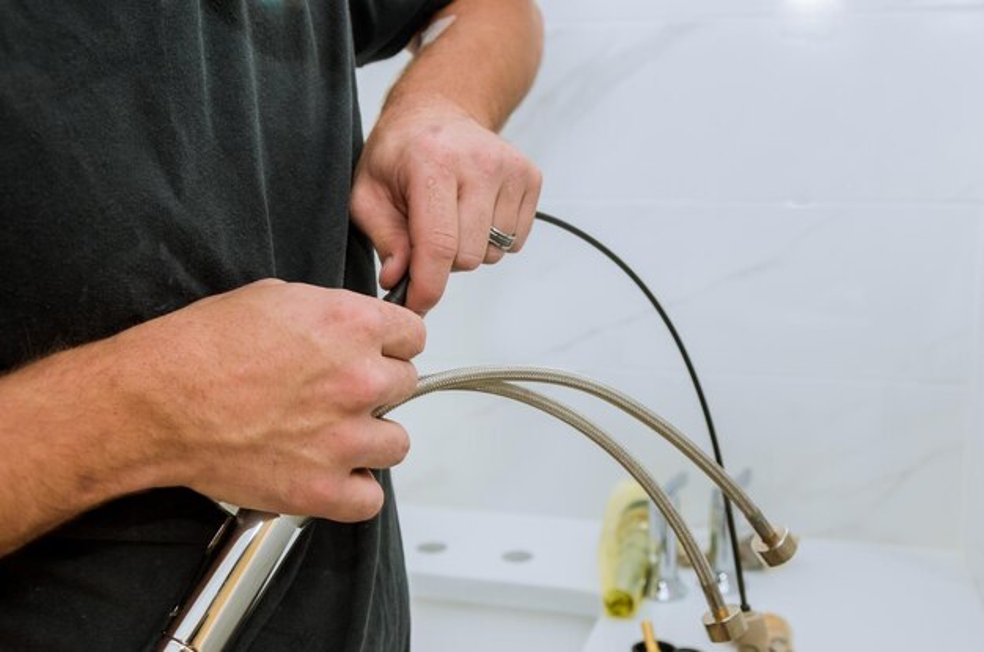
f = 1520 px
How far off is the braided stainless steel hose @ column 632, row 407 from the black rubber hose @ column 690, row 371? (Unit: centimetres) Roughly is fine.
38 centimeters
